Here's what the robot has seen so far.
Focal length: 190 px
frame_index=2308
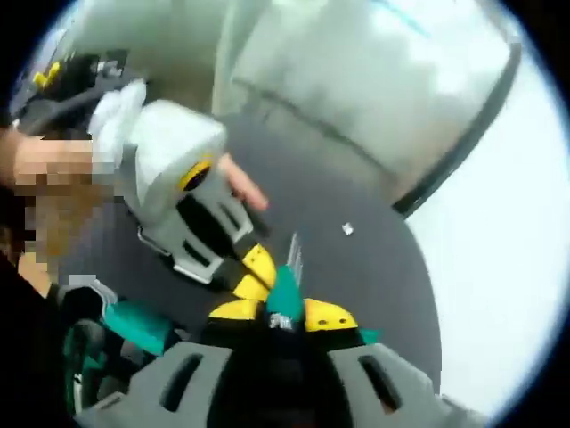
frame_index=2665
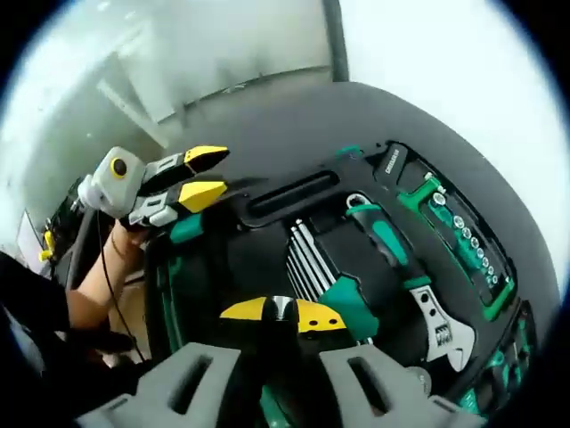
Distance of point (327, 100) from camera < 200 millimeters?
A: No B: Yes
A
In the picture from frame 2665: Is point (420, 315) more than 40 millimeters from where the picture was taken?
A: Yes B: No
A
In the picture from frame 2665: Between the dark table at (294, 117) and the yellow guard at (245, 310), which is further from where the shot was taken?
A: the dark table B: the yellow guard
A
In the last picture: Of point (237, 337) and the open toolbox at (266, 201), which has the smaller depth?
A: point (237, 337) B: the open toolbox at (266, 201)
A
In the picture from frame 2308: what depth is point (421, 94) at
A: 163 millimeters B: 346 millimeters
B
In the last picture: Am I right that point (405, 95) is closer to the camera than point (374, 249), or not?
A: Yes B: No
B
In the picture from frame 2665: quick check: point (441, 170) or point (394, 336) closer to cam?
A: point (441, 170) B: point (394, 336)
B
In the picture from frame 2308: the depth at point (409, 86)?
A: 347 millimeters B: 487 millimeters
A
